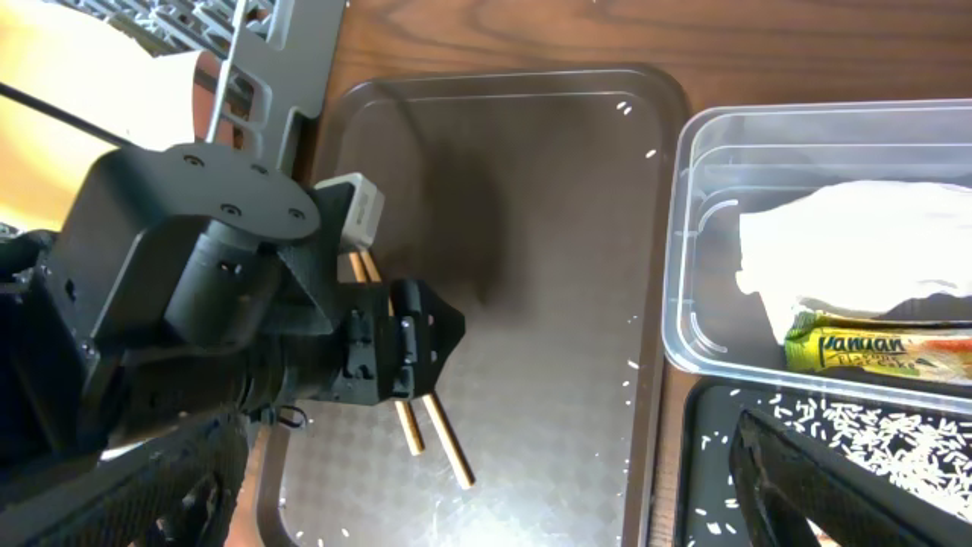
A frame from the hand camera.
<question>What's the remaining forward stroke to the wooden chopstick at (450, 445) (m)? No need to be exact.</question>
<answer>0.20 metres.</answer>
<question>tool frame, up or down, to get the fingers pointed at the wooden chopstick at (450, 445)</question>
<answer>Down.</answer>
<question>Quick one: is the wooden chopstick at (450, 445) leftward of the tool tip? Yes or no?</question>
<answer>Yes.</answer>
